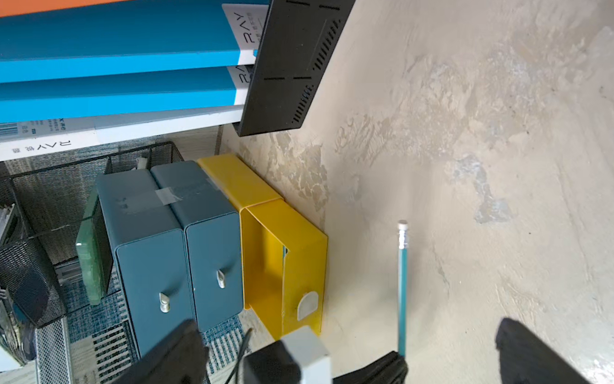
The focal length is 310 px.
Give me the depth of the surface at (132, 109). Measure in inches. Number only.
11.8

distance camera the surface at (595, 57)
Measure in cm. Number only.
15.3

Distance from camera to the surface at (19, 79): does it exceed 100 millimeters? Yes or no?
Yes.

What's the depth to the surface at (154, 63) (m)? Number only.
0.280

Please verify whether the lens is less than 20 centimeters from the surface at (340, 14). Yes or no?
No.

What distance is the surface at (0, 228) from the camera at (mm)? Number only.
578

